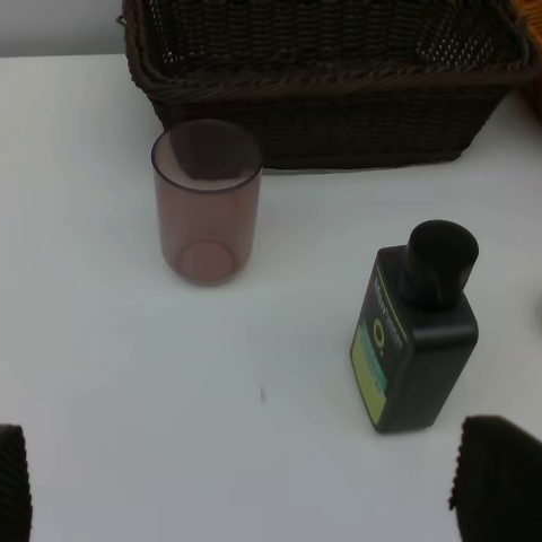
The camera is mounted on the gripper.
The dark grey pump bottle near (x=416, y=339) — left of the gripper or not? no
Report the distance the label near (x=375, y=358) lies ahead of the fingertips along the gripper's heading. about 23.3 centimeters
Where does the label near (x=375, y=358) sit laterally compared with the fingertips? right: 8.4 centimeters
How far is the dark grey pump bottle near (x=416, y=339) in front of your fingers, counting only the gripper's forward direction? about 19.0 centimeters
